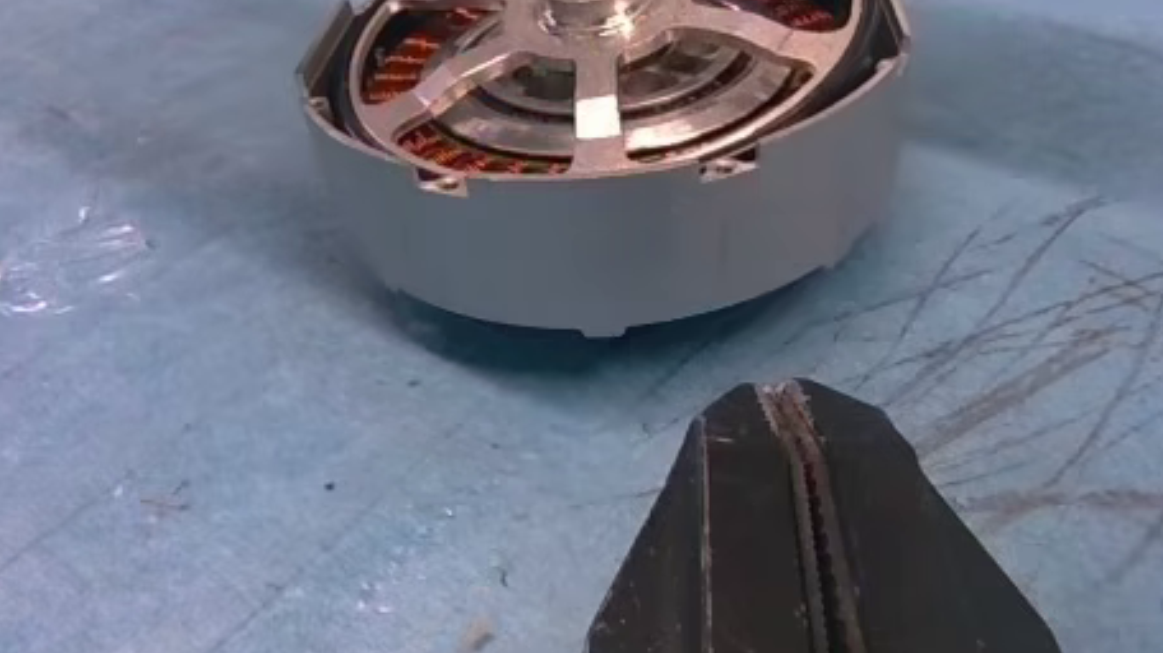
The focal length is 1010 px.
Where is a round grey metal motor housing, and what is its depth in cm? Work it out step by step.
Position in the image: (605, 116)
Opposite edges: (329, 188), (905, 34)
Size in pixels = sqrt((905 - 329)**2 + (188 - 34)**2) = 596 px
Real size ~ 8.4 cm
Distance = focal length * real size / size in pixels = 1010 * 8.4 / 596 = 14.2 cm
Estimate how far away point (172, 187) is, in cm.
19.7
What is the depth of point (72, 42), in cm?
25.4
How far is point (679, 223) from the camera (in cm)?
13.2
